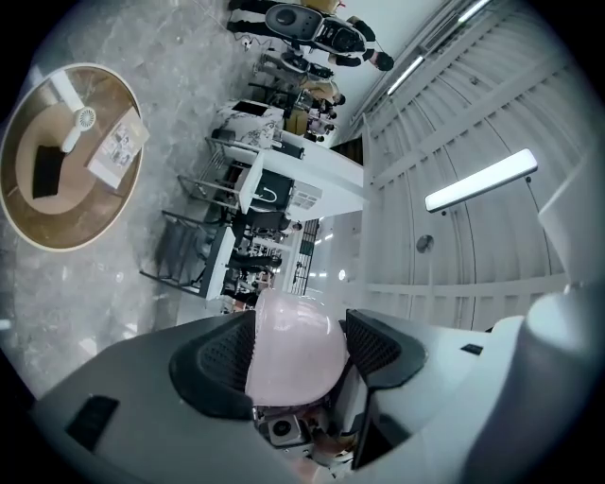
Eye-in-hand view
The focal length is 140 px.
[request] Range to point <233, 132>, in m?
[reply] Estimated at 1.586m.
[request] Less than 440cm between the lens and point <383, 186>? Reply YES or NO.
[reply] YES
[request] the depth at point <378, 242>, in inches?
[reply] Roughly 89.0in from the viewpoint.
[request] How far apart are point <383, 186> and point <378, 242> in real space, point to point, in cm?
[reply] Somewhere around 115.9cm.
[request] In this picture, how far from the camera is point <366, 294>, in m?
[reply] I'd estimate 1.984m.
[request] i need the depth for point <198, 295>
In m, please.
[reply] I'd estimate 1.063m.
